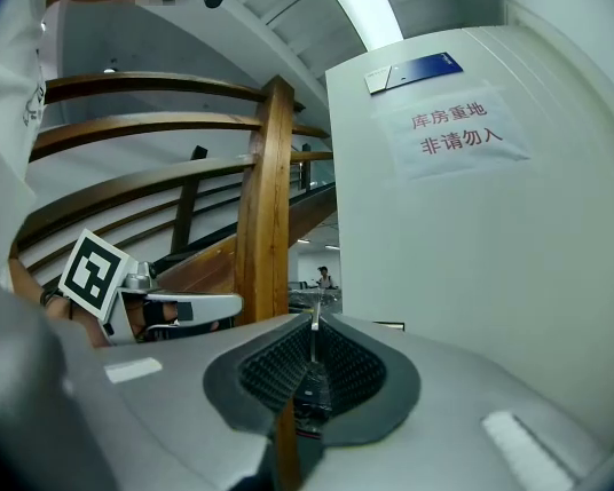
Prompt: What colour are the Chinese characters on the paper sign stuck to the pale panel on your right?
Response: The characters on the sign are red.

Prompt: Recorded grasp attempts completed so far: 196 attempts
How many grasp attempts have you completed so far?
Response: I have completed 196 grasp attempts so far.

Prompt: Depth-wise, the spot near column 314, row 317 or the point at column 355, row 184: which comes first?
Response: the spot near column 314, row 317

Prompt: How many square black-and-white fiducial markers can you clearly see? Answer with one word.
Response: One

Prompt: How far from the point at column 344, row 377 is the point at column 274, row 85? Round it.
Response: 46 inches

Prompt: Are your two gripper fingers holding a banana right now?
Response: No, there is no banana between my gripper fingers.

